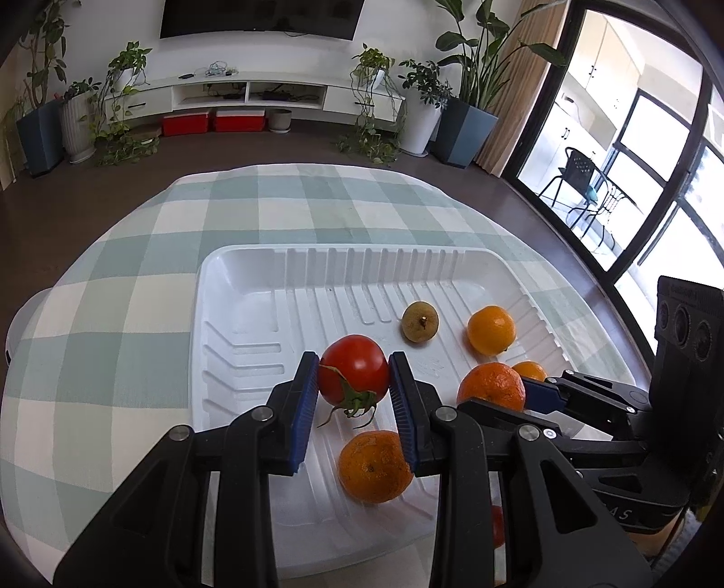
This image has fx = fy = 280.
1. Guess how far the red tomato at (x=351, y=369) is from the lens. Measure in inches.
4.1
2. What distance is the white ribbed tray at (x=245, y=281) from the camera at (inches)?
7.6
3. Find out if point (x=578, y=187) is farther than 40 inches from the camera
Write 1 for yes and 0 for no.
1
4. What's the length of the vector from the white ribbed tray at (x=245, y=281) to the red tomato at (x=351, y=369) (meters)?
0.123
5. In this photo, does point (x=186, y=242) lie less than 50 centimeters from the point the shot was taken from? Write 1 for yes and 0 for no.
1
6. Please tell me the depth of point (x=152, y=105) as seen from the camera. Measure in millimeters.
1220
